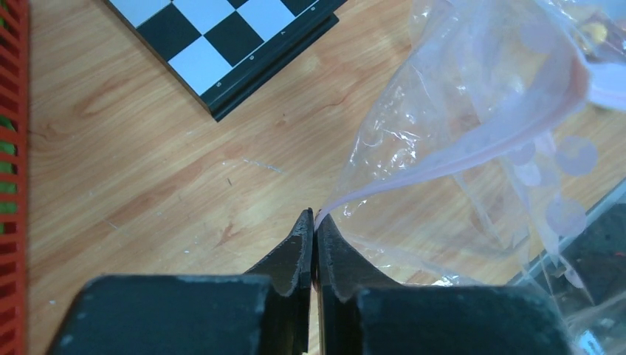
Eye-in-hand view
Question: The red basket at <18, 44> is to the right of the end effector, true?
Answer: no

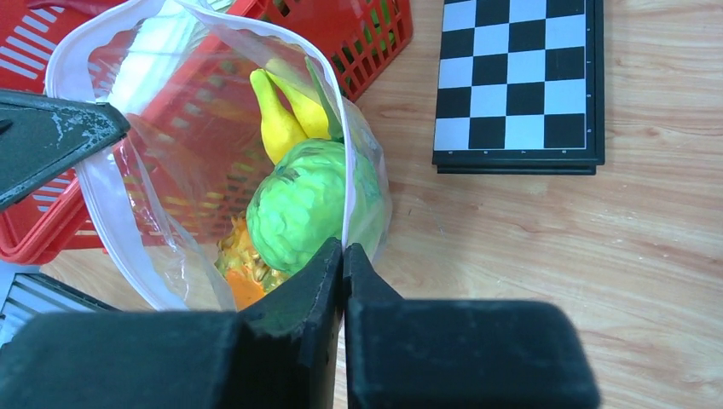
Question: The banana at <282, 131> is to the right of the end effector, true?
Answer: no

